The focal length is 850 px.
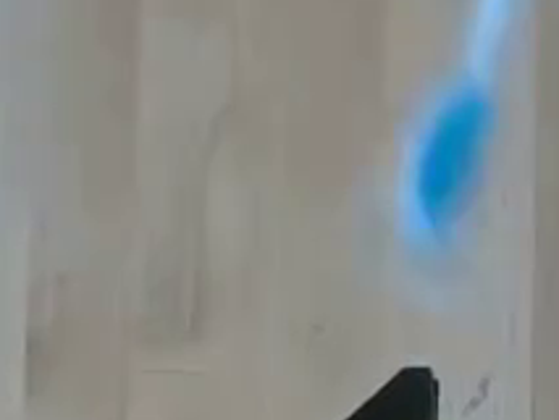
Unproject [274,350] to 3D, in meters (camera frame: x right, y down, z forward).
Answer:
(-0.001, 0.044, 0.267)

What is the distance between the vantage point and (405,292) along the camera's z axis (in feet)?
0.803

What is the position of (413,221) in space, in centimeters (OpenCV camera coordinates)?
(3.9, 0.3, 24.6)

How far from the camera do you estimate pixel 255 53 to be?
0.281m

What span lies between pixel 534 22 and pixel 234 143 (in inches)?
4.07

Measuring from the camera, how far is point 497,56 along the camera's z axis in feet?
0.775

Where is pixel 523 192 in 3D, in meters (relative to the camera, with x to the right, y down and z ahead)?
(0.067, -0.005, 0.228)

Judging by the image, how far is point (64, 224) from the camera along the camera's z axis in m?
0.319

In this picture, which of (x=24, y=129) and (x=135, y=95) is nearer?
(x=135, y=95)

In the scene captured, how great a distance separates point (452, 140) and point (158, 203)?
0.349 feet

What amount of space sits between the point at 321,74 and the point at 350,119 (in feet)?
0.059

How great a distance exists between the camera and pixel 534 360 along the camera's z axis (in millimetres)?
222

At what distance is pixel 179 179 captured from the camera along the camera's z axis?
0.293m

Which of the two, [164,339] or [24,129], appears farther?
[24,129]

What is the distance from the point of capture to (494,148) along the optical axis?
0.767 feet

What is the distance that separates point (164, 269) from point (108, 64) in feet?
0.250

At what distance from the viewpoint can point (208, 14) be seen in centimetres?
29.3

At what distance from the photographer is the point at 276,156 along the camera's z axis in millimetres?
273

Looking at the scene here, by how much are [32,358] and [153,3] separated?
0.132 m

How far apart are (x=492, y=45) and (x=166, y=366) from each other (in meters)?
0.147
